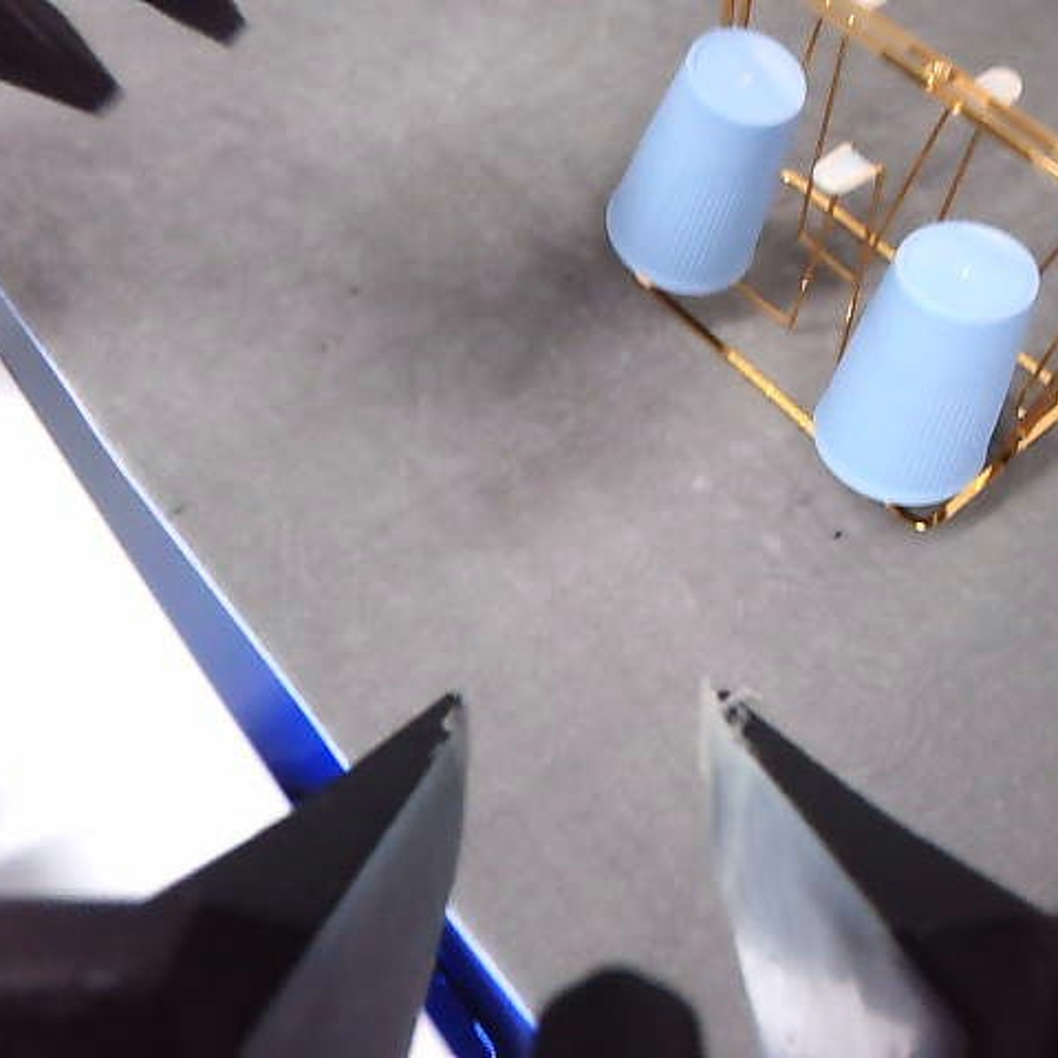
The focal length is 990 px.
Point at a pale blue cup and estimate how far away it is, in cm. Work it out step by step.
Location: (697, 192)
Endpoints: (646, 128), (775, 193)
Span in pixels = √((775 − 646)² + (193 − 128)²) = 144 px
Actual span ≈ 6.6 cm
Depth = focal length × actual span ÷ span in pixels = 990 × 6.6 ÷ 144 = 45.4 cm
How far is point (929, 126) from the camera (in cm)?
63.2
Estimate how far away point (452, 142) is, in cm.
61.2
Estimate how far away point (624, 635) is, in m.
0.47
